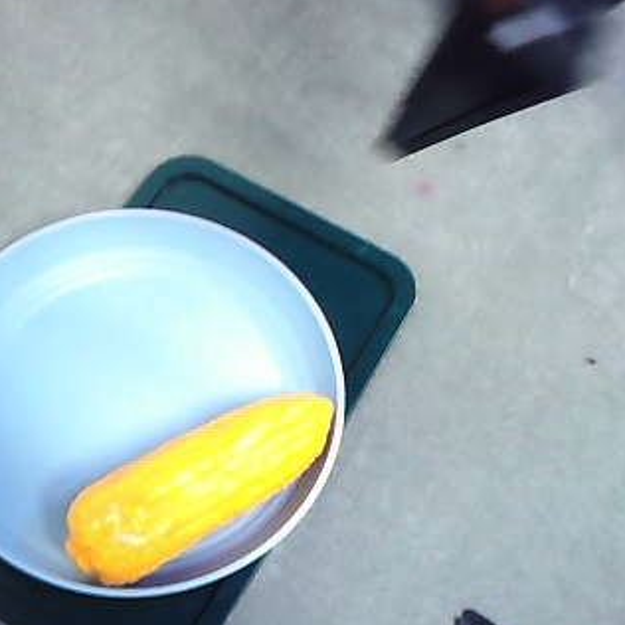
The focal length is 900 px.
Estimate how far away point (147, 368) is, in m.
0.469
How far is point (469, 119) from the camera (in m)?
0.327
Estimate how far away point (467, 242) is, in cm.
50.9
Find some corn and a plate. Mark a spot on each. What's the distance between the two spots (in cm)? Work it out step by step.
Corn: at (202, 489), depth ≈ 40.4 cm
Plate: at (101, 345), depth ≈ 47.4 cm
Gap in the image plane ≈ 9.0 cm
Depth gap = 47.4 − 40.4 = 7.0 cm
Total distance = √(gap in the image plane² + depth gap²) = √(9.0² + 7.0²) = 11.4 cm
